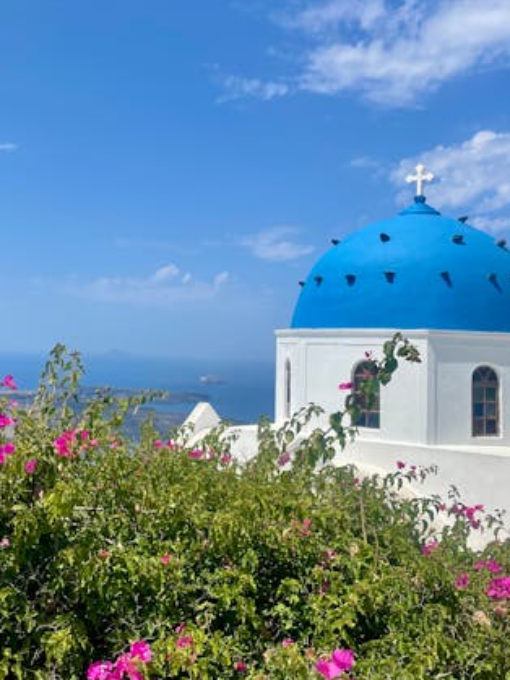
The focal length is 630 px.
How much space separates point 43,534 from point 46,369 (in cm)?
144

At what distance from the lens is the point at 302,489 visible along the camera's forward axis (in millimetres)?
5266

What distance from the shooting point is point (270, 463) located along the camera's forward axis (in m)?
5.95

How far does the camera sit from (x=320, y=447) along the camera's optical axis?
25.1ft

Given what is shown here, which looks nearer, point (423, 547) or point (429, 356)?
point (423, 547)

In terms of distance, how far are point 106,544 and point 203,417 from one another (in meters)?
9.24

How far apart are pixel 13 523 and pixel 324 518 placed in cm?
210

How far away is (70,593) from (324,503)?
7.05 ft

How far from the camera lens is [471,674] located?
11.2 ft

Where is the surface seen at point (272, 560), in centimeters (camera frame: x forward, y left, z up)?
(404, -9, -134)

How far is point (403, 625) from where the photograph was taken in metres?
3.67

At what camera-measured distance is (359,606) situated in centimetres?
356

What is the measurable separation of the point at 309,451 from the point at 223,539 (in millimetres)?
3741

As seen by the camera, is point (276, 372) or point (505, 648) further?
point (276, 372)

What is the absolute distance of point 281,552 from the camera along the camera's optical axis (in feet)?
13.1

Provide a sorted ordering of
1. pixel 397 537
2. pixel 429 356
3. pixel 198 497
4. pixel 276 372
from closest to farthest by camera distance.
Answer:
pixel 198 497
pixel 397 537
pixel 429 356
pixel 276 372

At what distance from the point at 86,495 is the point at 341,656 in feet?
4.90

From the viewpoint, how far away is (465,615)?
12.4ft

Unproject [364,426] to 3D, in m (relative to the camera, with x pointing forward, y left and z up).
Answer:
(12.05, -1.99, -1.56)

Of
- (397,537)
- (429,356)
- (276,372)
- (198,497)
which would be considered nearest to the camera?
(198,497)

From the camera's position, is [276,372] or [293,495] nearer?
[293,495]

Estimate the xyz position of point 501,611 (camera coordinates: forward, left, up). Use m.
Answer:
(3.81, -1.35, -1.49)

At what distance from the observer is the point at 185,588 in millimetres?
3434
